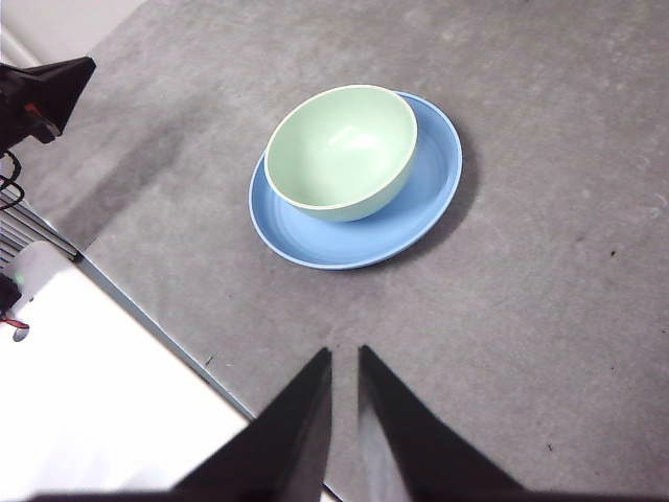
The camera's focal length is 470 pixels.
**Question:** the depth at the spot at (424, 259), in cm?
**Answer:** Roughly 38.5 cm from the viewpoint.

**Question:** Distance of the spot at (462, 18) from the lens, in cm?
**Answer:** The camera is 51.6 cm from the spot at (462, 18).

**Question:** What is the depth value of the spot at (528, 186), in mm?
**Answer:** 391 mm or so.

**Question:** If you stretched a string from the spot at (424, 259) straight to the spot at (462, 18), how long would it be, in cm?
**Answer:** About 29.8 cm, straight-line.

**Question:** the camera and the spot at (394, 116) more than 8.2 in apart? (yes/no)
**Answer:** Yes.

